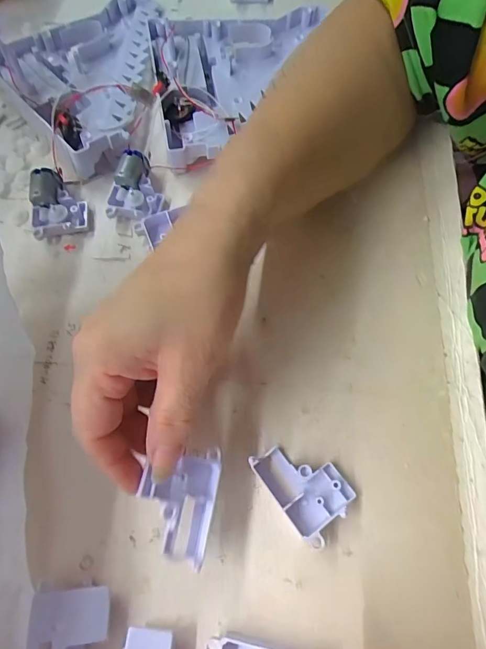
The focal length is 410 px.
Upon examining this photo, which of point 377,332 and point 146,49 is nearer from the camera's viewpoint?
point 377,332

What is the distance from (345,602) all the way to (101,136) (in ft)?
1.039

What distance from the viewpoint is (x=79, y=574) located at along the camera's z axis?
20.9 centimetres

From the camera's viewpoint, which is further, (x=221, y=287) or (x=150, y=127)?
(x=150, y=127)

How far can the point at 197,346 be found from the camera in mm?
171

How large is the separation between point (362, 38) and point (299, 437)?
0.798 ft

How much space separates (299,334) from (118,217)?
15.1cm

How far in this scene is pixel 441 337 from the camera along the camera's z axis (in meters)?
0.254

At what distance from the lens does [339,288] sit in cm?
26.3

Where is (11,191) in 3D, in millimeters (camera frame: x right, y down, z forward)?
(-170, -97, 301)

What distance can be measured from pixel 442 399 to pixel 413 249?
10.1 centimetres

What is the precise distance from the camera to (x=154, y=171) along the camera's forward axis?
0.301 metres

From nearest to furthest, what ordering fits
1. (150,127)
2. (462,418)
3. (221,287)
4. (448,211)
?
(221,287) → (462,418) → (448,211) → (150,127)

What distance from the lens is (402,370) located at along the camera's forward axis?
0.245 meters

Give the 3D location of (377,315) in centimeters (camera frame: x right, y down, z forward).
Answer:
(8.4, -0.5, 25.6)

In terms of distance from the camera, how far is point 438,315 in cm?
25.9

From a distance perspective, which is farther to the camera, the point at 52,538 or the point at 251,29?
the point at 251,29

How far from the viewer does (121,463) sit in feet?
0.628

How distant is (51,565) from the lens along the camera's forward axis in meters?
0.209

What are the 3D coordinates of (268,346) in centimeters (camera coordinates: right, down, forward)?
(1.6, 1.3, 25.4)

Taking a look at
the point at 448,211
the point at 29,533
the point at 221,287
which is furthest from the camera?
the point at 448,211

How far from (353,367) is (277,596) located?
0.416 feet

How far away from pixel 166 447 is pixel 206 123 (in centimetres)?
22.8
